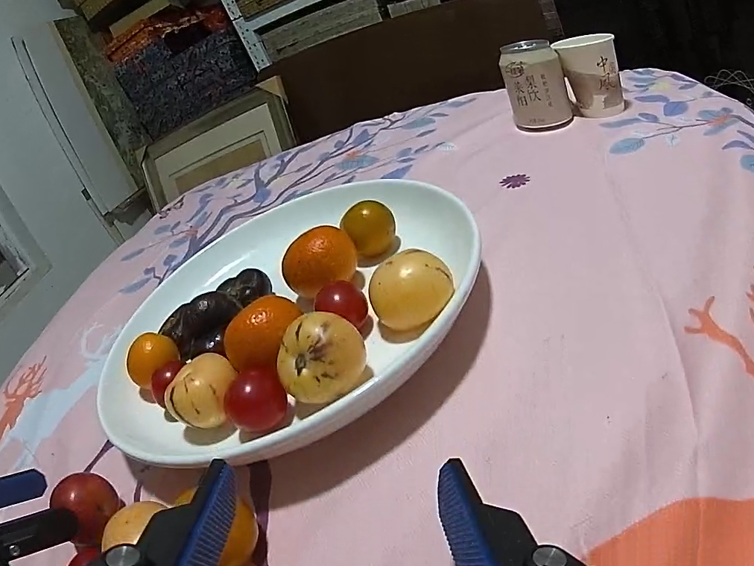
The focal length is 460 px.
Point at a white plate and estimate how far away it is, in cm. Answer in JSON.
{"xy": [433, 220], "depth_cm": 28.0}
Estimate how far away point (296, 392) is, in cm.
20.3
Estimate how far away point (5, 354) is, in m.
1.147
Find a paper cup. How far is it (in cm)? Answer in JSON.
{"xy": [590, 58], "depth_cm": 33.2}
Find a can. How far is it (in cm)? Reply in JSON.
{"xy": [532, 71], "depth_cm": 35.7}
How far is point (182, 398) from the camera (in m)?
0.214
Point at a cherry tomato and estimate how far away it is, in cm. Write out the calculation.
Pixel: (255, 402)
Edge pixels: (224, 398), (287, 398)
Span in pixels = 287 − 224 = 63 px
True span ≈ 2.9 cm
Depth = focal length × true span ÷ span in pixels = 460 × 2.9 ÷ 63 = 21.2 cm
